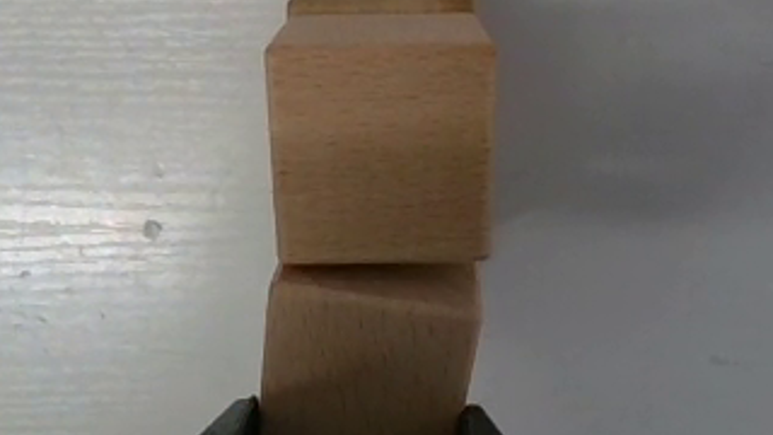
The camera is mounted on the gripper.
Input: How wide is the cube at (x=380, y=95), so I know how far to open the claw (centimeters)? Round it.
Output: About 3 centimeters
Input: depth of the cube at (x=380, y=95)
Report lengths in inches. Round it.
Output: About 5 inches
